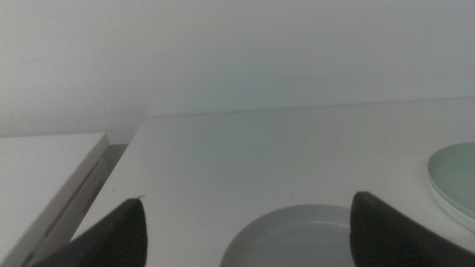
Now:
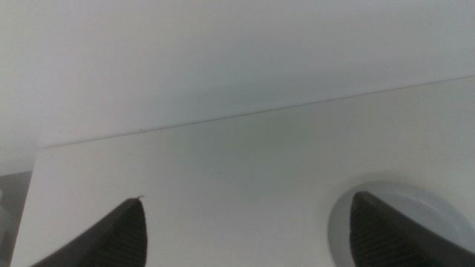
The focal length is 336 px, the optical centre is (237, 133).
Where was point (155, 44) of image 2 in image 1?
[260, 11]
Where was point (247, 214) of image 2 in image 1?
[332, 162]
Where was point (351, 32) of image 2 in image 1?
[441, 16]
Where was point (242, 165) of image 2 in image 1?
[327, 131]
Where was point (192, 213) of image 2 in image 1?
[276, 157]
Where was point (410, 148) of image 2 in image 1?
out of view
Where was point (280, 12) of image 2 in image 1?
out of view
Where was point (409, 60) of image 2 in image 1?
out of view
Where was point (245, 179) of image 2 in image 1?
[330, 140]
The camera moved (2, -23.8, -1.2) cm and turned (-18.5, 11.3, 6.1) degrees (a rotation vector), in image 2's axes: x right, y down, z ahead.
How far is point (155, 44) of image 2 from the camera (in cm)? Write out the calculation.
Match in image 1: (260, 11)
Lens distortion: small
Without the rotation = (260, 11) rotated by (18.5, -11.3, -6.1) degrees = (168, -135)
Shift in y = -135 − 44 = -179 px
Pixels from centre = -135 − 133 = -268 px
Depth = (focal length × move down − pixels from centre × move ahead) / shift = (336 × (-23.8) − (-268) × (-1.2)) / (-179) = (-7996.8 − 321.6) / (-179) = -8318.4 / (-179) = 46.5 cm
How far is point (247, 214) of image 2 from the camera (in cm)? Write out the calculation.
Match in image 1: (332, 162)
Lens distortion: small
Without the rotation = (332, 162) rotated by (18.5, -11.3, -6.1) degrees = (261, 46)
Shift in y = 46 − 214 = -168 px
Pixels from centre = 46 − 133 = -87 px
Depth = (focal length × move down − pixels from centre × move ahead) / shift = (336 × (-23.8) − (-87) × (-1.2)) / (-168) = (-7996.8 − 104.4) / (-168) = -8101.2 / (-168) = 48.2 cm
